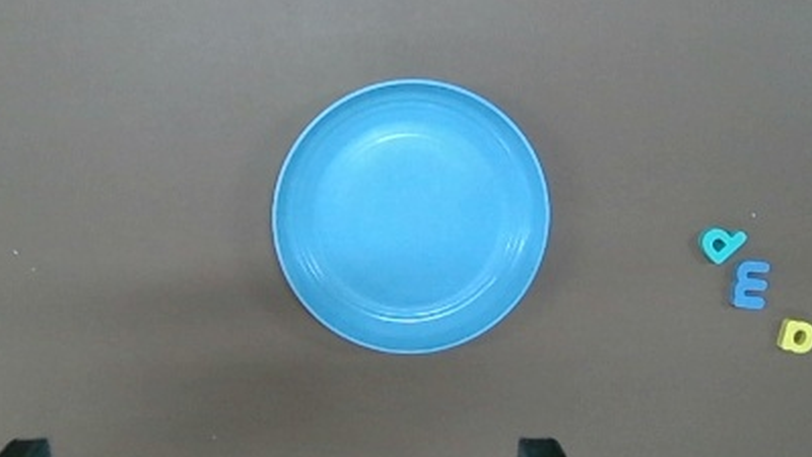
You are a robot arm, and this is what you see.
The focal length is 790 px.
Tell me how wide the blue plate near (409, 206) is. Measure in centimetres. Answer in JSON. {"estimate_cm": 19.7}
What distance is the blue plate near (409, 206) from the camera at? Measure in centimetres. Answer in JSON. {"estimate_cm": 57.9}
